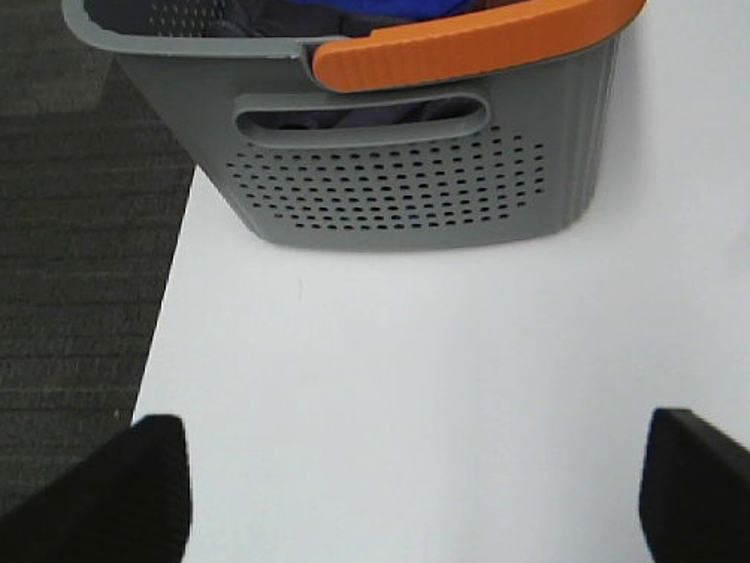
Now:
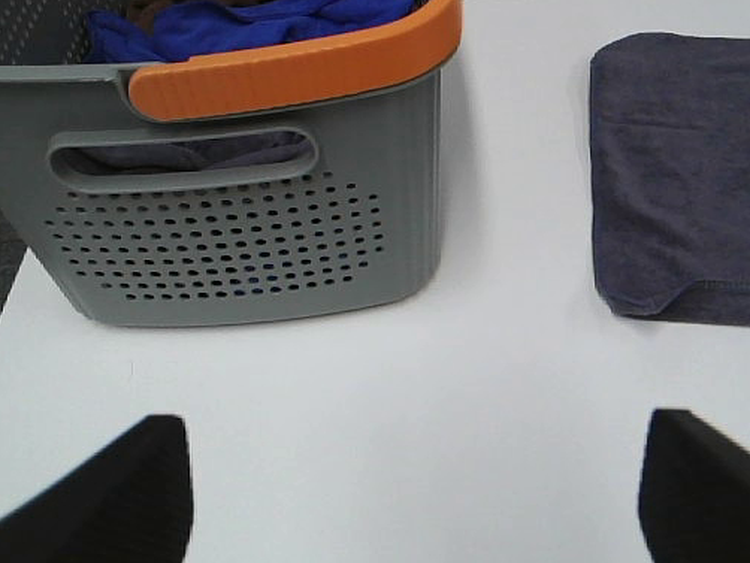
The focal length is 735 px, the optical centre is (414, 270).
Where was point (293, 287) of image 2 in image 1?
[450, 223]
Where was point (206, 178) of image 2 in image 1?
[378, 134]
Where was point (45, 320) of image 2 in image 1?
[220, 234]
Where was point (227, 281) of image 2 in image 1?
[389, 217]
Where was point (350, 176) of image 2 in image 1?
[517, 129]
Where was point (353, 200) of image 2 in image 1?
[518, 150]
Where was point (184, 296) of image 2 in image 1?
[348, 227]
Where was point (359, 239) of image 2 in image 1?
[519, 183]
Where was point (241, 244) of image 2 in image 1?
[405, 187]
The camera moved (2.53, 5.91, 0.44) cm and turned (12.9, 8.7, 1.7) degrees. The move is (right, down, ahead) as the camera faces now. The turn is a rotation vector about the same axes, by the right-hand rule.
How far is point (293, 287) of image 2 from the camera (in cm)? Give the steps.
Same point in image 1: (450, 223)
Lens distortion: small
Corrected for the turn = (450, 223) rotated by (-12.9, -8.7, -1.7) degrees = (338, 391)
Shift in y = 391 - 287 = 104 px
Pixels from centre = 391 - 270 = 121 px
Depth = (focal length * move down - pixels from centre * move ahead) / shift = (735 * 5.91 - 121 * 0.44) / 104 = (4343.85 - 53.24) / 104 = 4290.61 / 104 = 41.3 cm
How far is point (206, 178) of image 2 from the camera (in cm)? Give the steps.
Same point in image 1: (378, 134)
Lens distortion: small
Corrected for the turn = (378, 134) rotated by (-12.9, -8.7, -1.7) degrees = (264, 303)
Shift in y = 303 - 178 = 125 px
Pixels from centre = 303 - 270 = 33 px
Depth = (focal length * move down - pixels from centre * move ahead) / shift = (735 * 5.91 - 33 * 0.44) / 125 = (4343.85 - 14.52) / 125 = 4329.33 / 125 = 34.6 cm
